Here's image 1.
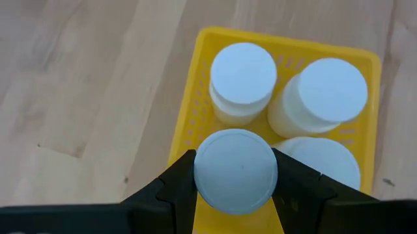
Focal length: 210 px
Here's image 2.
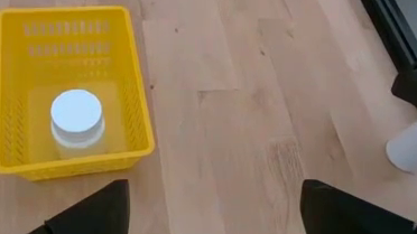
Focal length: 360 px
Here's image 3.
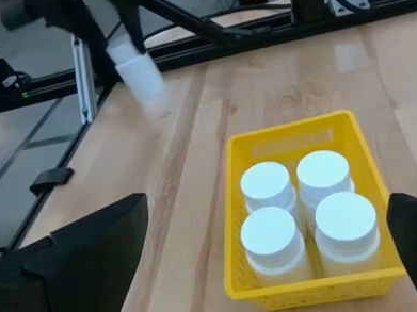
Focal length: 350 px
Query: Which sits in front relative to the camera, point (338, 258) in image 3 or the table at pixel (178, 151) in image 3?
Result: Closer: point (338, 258) in image 3
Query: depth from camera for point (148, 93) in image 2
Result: Roughly 36.0 cm.
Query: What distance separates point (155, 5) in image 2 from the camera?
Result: About 42.2 cm from the camera.
